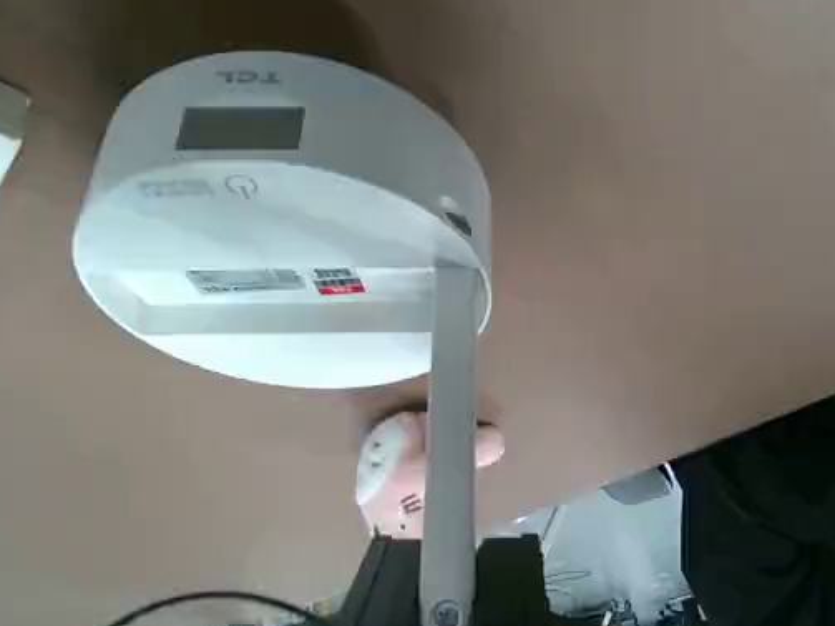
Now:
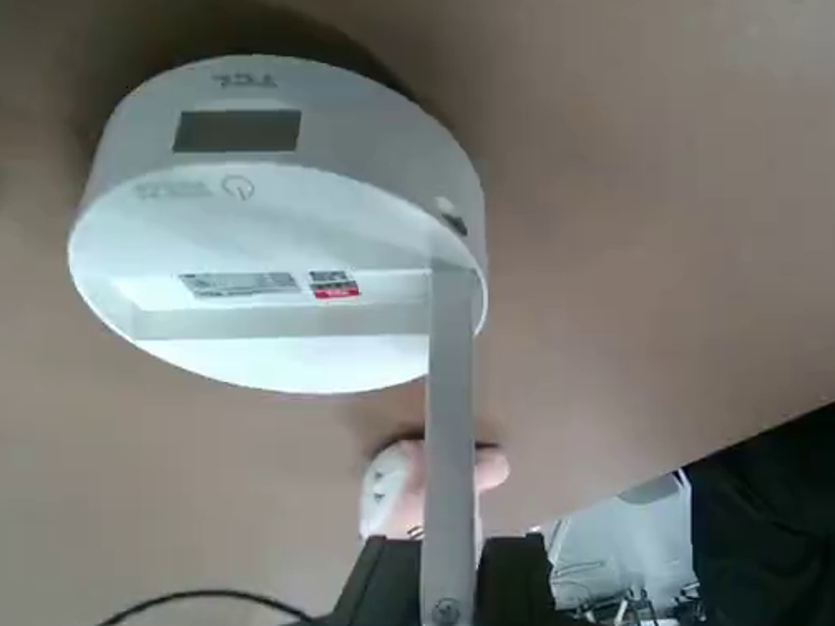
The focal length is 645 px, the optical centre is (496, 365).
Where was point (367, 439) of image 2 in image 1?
[366, 410]
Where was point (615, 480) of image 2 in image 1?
[611, 466]
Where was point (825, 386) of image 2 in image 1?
[819, 383]
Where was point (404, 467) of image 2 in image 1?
[402, 438]
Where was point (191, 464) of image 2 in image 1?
[193, 426]
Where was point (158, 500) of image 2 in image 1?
[158, 463]
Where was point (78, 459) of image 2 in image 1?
[83, 413]
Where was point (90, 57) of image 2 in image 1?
out of view
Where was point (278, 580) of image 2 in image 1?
[269, 557]
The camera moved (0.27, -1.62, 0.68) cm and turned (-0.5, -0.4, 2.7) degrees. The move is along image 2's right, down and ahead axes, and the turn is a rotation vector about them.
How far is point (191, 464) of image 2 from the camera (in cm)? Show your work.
Match in image 1: (193, 426)
Lens distortion: small
With the camera's turn undone = (193, 426) rotated by (0.5, 0.4, -2.7) degrees = (202, 434)
Shift in y = 434 − 464 = -30 px
Pixels from centre = 434 − 365 = 69 px
Depth = (focal length × move down − pixels from centre × move ahead) ÷ shift = (645 × (-1.62) − 69 × 0.68) ÷ (-30) = (-1044.9 − 46.92) ÷ (-30) = -1091.82 ÷ (-30) = 36.4 cm
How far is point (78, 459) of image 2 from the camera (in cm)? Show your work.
Match in image 1: (83, 413)
Lens distortion: small
With the camera's turn undone = (83, 413) rotated by (0.5, 0.4, -2.7) degrees = (92, 426)
Shift in y = 426 − 459 = -33 px
Pixels from centre = 426 − 365 = 61 px
Depth = (focal length × move down − pixels from centre × move ahead) ÷ shift = (645 × (-1.62) − 61 × 0.68) ÷ (-33) = (-1044.9 − 41.48) ÷ (-33) = -1086.38 ÷ (-33) = 32.9 cm
